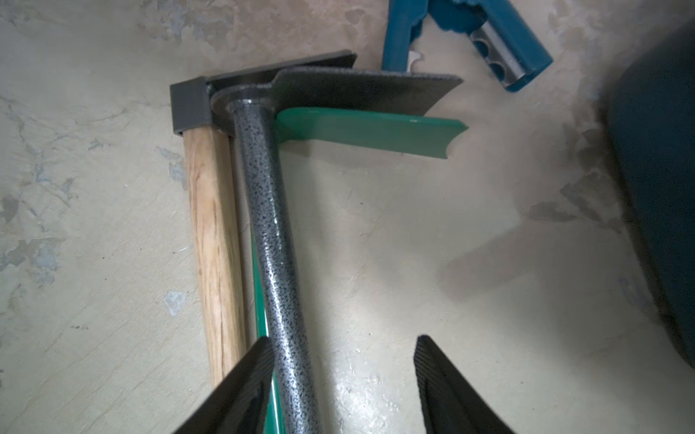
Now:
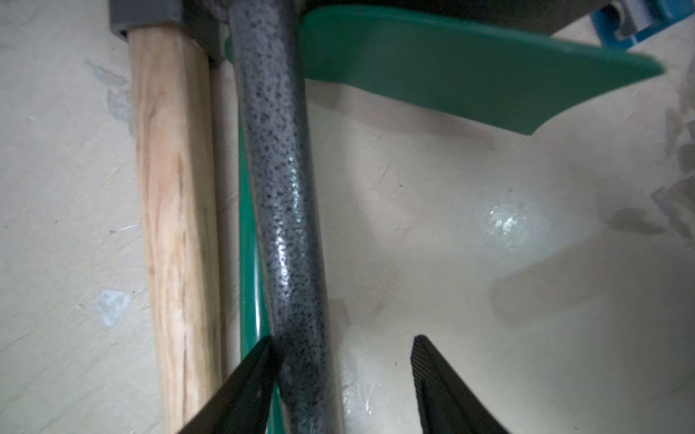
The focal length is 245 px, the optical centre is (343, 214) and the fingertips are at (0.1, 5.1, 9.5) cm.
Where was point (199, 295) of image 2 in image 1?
[228, 285]
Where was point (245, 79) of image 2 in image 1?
[243, 156]
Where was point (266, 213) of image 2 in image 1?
[257, 229]
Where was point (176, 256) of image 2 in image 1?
[214, 262]
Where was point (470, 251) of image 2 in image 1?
[418, 246]
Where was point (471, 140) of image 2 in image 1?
[410, 165]
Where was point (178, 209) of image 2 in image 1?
[214, 232]
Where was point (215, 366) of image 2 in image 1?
[241, 334]
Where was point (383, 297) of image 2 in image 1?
[356, 285]
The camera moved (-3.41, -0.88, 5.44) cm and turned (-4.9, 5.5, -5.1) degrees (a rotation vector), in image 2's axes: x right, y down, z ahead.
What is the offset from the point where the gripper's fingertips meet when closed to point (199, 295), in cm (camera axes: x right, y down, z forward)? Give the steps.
Same point in image 1: (228, 285)
Lens distortion: small
With the camera's turn undone = (228, 285) rotated by (4.9, -5.5, 5.1) degrees = (195, 254)
Disparity in y = 254 - 295 = -41 px
Pixels from centre = 254 - 214 = 40 px
Depth = (focal length × move down - pixels from centre × move ahead) / disparity = (245 × (-0.88) - 40 × 5.44) / (-41) = (-215.6 - 217.6) / (-41) = -433.2 / (-41) = 10.6 cm
Right of the camera ≈ -6.3 cm
Down from the camera ≈ 3.3 cm
Offset = (right, down, depth) - fingertips = (-6.3, 3.3, 10.6) - (0.1, 5.1, 9.5) = (-6.4, -1.8, 1.1) cm
Would closing now pinch that exact spot? no
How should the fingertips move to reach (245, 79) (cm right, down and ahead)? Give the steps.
Same point in image 1: (243, 156)
Lens distortion: small
With the camera's turn undone = (243, 156) rotated by (4.9, -5.5, 5.1) degrees = (218, 120)
Disparity in y = 120 - 79 = 41 px
Pixels from centre = 120 - 214 = -94 px
Depth = (focal length × move down - pixels from centre × move ahead) / disparity = (245 × (-0.88) - (-94) × 5.44) / 41 = (-215.6 - (-511.36)) / 41 = 295.76 / 41 = 7.2 cm
Right of the camera ≈ -2.9 cm
Down from the camera ≈ -3.7 cm
Offset = (right, down, depth) - fingertips = (-2.9, -3.7, 7.2) - (0.1, 5.1, 9.5) = (-3.0, -8.8, -2.3) cm
Would closing now pinch that exact spot? no
